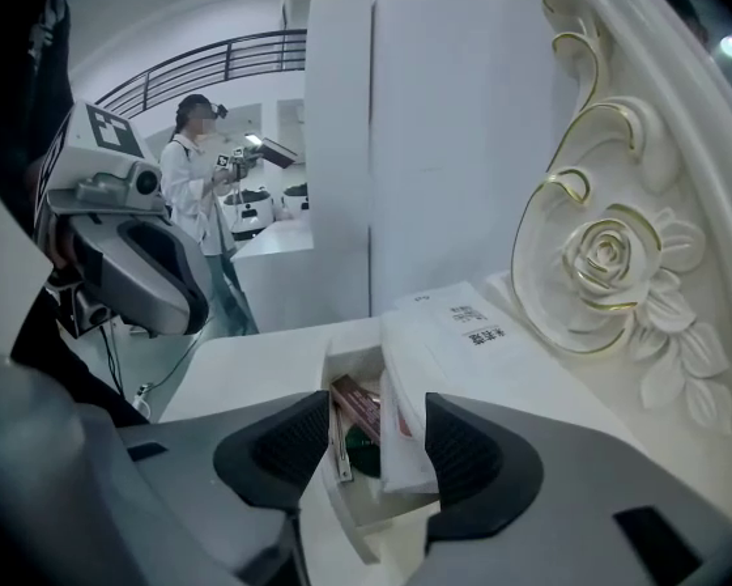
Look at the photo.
- the slim brown-pink stick seen at (356, 408) vs the surface at (496, 446) farther: slim brown-pink stick seen at (356, 408)
- sensor-to-surface at (422, 390) distance (cm): 12
- larger camera distance the flat white printed panel seen at (430, 340) or the surface at (285, 228): surface at (285, 228)
- 3D dist the surface at (358, 356) to the flat white printed panel seen at (430, 340) (cm): 7
- the surface at (358, 356) or the surface at (378, 293) in front: surface at (358, 356)
- sensor-to-surface at (429, 190) distance (cm): 35
- range to the surface at (445, 281) (cm): 35
